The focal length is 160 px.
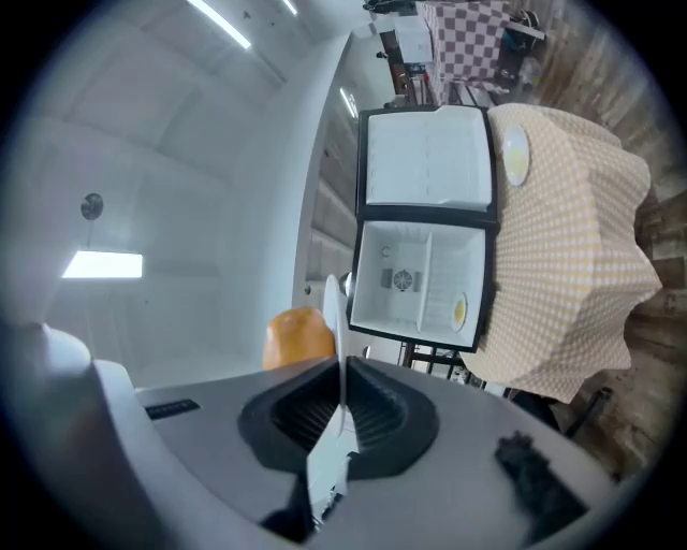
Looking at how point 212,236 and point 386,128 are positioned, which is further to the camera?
point 212,236

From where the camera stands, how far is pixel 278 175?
71.45 inches

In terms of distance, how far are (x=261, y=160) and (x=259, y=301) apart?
2040 millimetres

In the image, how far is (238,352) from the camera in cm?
195.3

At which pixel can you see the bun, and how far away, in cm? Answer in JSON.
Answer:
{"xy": [300, 335], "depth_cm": 12.5}

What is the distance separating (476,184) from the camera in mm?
358

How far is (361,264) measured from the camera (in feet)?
1.86

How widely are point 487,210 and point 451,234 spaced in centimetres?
15.8

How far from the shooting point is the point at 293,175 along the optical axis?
1.71 metres

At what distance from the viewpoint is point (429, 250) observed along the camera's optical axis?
1.766ft

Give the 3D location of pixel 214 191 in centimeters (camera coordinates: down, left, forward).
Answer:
(-123.0, 193.9, 186.7)

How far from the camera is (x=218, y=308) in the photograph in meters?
2.08

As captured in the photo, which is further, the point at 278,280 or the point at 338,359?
the point at 278,280

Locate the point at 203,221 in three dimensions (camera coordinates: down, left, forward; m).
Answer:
(-0.750, 2.010, 1.815)

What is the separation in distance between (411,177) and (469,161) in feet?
0.62

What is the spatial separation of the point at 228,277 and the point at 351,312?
89.74 inches

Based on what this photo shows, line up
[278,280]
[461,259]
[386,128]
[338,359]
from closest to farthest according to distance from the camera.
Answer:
[338,359] → [386,128] → [461,259] → [278,280]

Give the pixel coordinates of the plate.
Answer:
[336, 310]

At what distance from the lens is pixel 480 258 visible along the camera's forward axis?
1.422 feet
